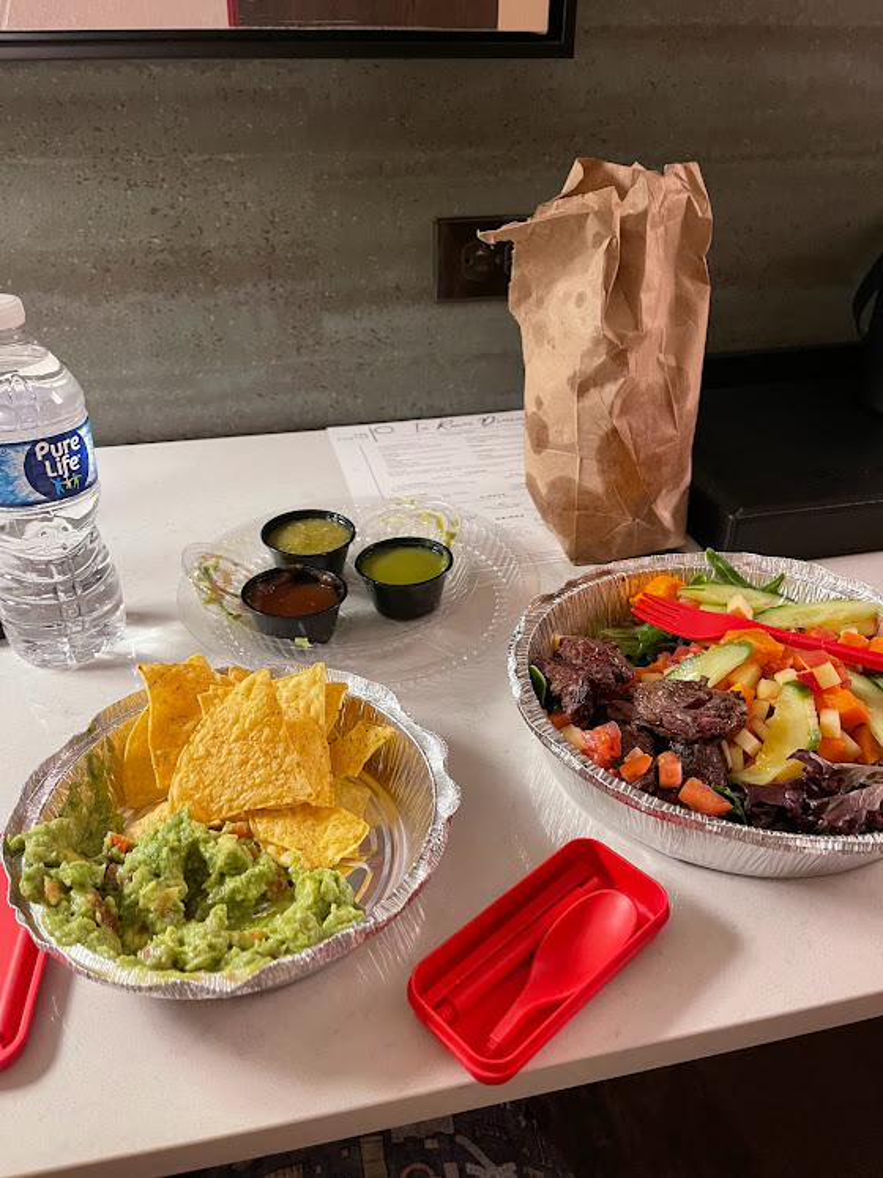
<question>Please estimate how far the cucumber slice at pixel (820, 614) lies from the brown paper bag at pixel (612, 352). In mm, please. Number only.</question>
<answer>188</answer>
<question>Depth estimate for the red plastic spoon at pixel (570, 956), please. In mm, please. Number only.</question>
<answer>620</answer>
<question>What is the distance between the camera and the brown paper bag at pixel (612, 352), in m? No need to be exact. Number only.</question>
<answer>0.81</answer>
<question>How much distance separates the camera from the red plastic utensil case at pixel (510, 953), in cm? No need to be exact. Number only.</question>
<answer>62</answer>
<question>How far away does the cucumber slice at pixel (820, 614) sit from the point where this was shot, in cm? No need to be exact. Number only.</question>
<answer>76</answer>
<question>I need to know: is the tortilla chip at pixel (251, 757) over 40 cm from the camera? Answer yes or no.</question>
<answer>yes</answer>
